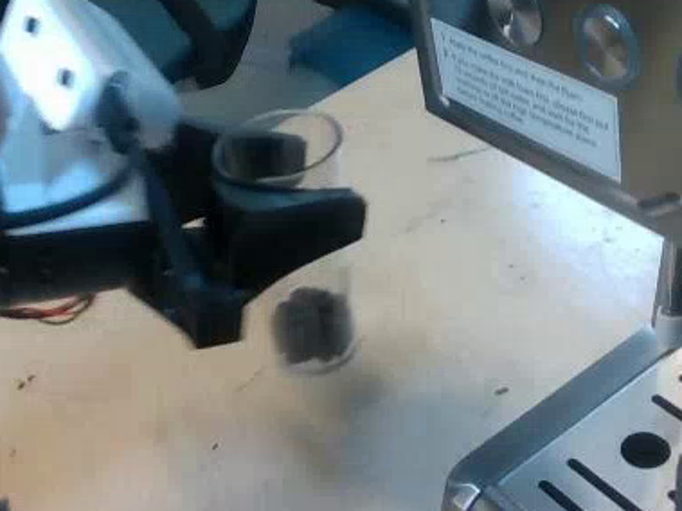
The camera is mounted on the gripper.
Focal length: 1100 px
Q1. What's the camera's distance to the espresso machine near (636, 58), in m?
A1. 0.246 m.

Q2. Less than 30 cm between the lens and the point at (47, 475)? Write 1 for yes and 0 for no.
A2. 0

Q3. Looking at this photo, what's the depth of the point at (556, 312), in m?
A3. 0.581 m.

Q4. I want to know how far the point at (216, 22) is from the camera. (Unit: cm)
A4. 139.5 cm.

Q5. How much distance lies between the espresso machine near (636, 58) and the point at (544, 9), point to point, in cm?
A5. 2.9 cm.

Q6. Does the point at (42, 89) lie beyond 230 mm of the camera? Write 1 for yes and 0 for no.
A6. 1

